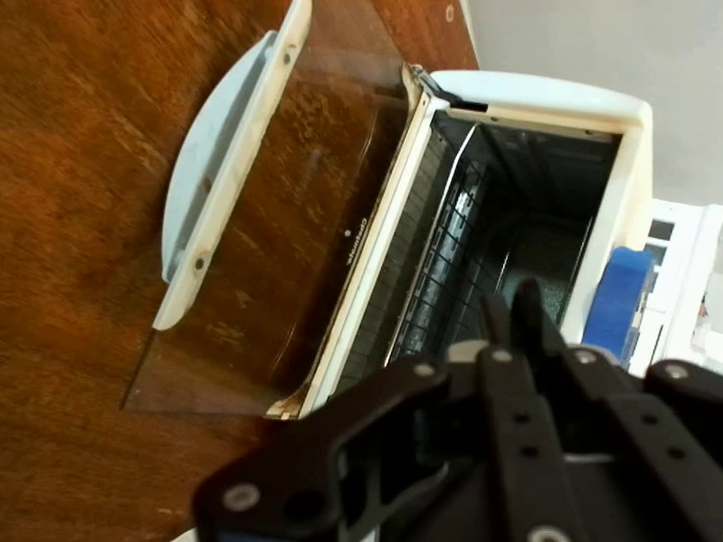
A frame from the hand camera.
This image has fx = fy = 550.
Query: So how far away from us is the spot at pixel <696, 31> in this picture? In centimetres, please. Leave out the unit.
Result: 159.1
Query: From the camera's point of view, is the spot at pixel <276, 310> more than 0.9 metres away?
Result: Nope
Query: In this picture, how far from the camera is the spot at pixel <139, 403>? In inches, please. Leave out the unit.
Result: 13.2
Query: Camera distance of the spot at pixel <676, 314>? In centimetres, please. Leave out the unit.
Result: 190.3
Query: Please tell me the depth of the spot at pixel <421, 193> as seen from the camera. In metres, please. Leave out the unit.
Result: 0.495
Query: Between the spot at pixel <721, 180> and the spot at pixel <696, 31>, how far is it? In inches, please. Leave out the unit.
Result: 24.3
